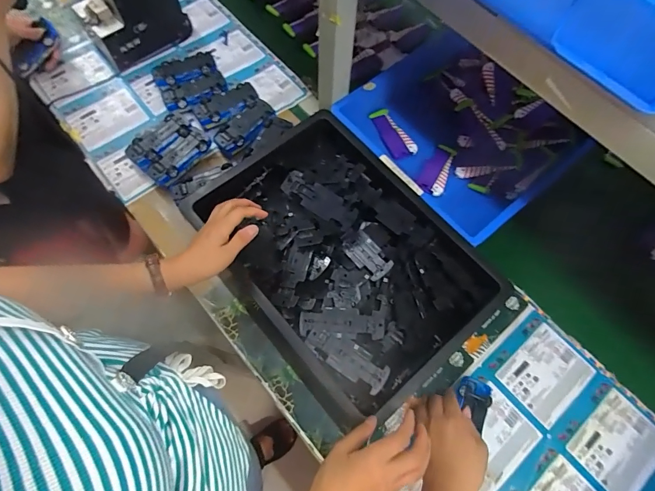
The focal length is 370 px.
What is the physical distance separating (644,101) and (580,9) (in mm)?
102

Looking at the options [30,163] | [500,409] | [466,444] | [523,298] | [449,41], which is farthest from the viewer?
[30,163]

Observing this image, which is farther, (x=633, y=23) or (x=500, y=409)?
(x=500, y=409)

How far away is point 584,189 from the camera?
0.723 metres

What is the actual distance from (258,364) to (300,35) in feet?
2.294

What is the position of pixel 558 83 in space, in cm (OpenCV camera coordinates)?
(24.9, -17.4, 40.9)

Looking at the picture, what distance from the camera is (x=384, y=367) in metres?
0.527

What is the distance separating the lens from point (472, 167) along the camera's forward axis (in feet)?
2.418

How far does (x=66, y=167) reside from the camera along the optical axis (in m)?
0.976

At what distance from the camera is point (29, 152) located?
0.943 metres

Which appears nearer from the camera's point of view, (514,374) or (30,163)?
(514,374)

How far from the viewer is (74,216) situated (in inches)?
40.18

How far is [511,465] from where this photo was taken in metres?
0.545

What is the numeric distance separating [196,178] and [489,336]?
1.903 ft

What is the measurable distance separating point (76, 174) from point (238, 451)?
897mm

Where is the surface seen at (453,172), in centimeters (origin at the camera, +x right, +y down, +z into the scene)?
(25.0, -14.3, 74.5)

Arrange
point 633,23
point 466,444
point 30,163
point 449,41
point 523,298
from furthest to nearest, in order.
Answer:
1. point 30,163
2. point 449,41
3. point 523,298
4. point 466,444
5. point 633,23

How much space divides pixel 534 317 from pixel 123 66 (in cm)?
95.1

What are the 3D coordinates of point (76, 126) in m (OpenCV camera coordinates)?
(-0.501, -0.235, 0.768)

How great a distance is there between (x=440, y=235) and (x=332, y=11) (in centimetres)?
36.6

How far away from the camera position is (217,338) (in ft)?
2.839

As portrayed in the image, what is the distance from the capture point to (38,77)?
0.815m
